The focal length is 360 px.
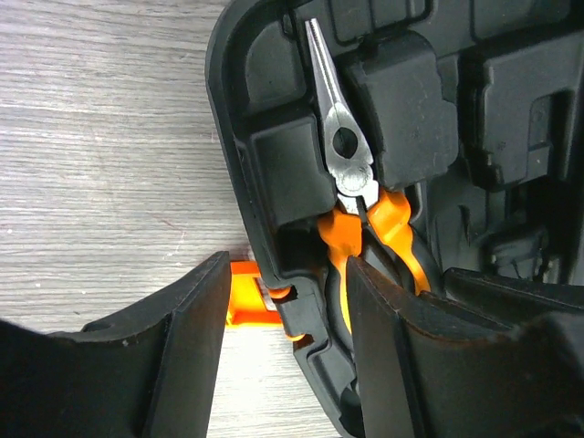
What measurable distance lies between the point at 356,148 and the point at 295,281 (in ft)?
0.194

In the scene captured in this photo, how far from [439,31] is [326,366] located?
160mm

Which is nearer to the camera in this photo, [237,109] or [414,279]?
[237,109]

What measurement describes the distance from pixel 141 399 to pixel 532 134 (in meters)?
0.168

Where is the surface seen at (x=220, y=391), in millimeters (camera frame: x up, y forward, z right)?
(-108, 225, -46)

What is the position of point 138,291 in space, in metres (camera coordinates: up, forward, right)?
(-0.036, 0.180, -0.078)

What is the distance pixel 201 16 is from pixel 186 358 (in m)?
0.115

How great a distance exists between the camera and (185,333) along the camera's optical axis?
82 millimetres

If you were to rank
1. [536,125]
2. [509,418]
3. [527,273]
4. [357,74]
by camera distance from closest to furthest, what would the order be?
[509,418]
[357,74]
[536,125]
[527,273]

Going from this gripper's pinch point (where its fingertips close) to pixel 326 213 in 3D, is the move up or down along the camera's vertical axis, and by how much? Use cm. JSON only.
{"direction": "up", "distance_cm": 2.0}

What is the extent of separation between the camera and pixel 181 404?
80mm

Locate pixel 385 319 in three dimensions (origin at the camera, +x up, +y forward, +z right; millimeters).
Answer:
(-23, 83, 22)

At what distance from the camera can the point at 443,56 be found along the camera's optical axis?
0.454 feet

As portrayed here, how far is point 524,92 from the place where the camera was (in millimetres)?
132

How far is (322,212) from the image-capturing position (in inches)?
5.64

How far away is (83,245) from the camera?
164 mm

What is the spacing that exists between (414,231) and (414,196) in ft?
0.052

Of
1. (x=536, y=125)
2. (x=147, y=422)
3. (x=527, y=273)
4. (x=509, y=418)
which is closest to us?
(x=509, y=418)

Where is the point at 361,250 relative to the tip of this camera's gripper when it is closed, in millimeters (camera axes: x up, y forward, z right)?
(3, 15, 34)

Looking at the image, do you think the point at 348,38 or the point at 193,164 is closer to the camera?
the point at 348,38

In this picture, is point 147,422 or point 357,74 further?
point 357,74

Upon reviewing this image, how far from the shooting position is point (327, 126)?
133mm

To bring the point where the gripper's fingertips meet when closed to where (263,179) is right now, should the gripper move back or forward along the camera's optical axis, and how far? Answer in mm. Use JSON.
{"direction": "back", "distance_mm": 19}

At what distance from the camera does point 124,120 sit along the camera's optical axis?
141 mm

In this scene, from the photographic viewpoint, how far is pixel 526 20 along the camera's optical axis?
5.45 inches

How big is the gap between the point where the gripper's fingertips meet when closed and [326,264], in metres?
0.020

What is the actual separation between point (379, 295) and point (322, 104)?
2.80 inches
